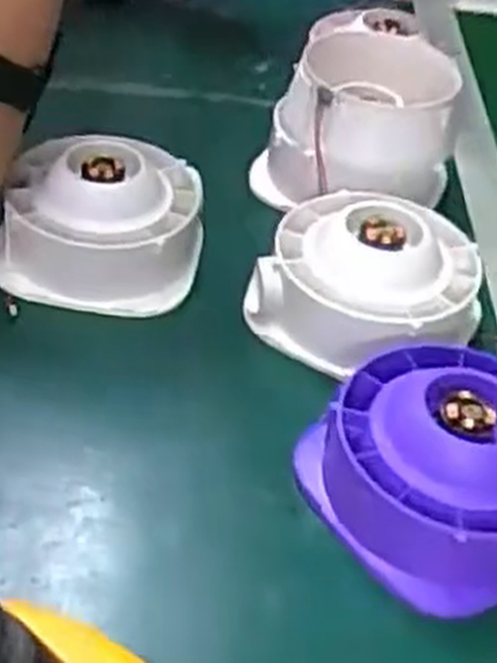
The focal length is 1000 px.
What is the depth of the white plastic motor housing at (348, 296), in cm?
62.9
